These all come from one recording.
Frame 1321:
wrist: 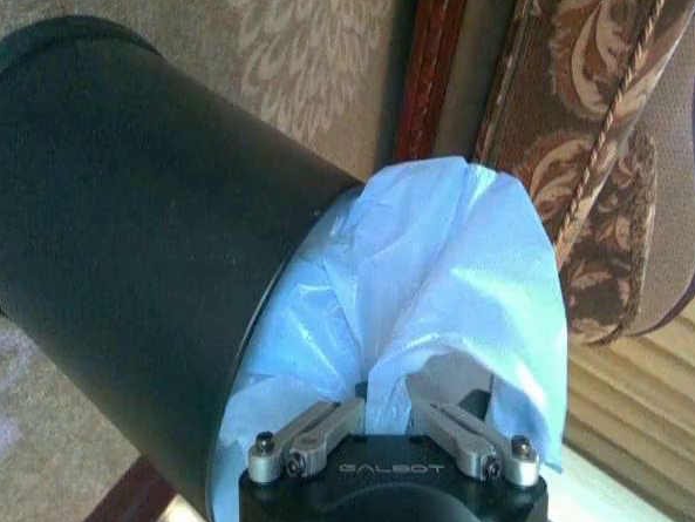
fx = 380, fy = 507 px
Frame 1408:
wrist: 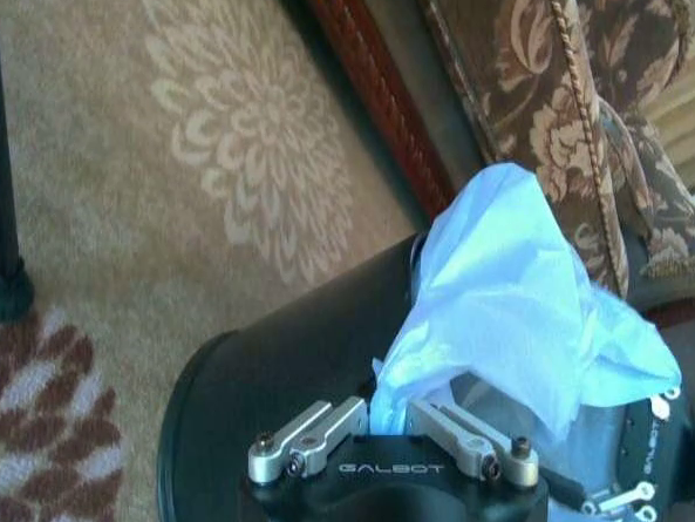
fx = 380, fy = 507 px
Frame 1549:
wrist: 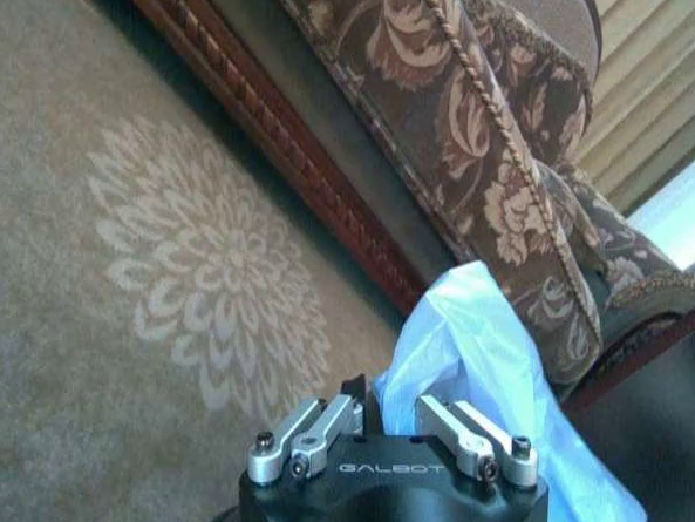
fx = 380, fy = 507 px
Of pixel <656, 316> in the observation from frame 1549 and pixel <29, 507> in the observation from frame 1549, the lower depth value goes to pixel <29, 507> in the observation from frame 1549.
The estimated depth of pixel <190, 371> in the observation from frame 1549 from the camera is forty-five centimetres.
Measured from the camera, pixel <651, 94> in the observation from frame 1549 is two hundred thirty-eight centimetres away.
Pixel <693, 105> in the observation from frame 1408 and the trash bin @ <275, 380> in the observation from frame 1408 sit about three hundred one centimetres from each other.
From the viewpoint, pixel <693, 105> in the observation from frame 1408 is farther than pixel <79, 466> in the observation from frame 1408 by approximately one hundred ninety-five centimetres.
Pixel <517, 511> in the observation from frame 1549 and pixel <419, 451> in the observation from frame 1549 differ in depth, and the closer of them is pixel <517, 511> in the observation from frame 1549.
